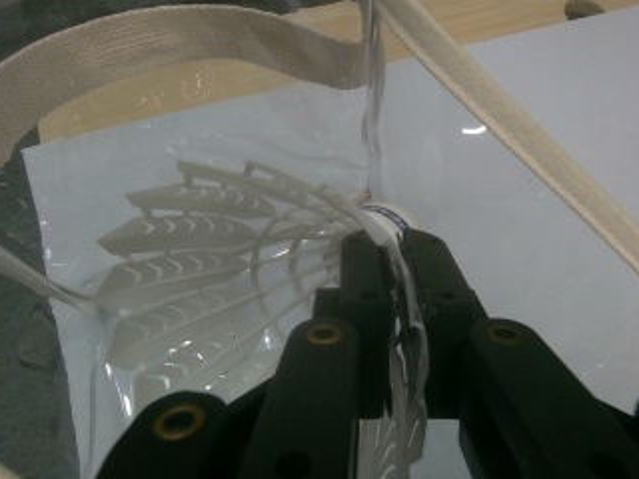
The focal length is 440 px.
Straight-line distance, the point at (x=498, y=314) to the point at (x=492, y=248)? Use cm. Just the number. 5.1
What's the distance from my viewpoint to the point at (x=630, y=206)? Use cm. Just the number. 34.6
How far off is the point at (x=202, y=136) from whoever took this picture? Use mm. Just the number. 348
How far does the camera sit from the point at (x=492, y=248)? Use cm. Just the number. 32.6
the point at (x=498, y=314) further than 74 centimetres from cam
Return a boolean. False
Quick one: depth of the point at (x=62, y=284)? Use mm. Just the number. 308
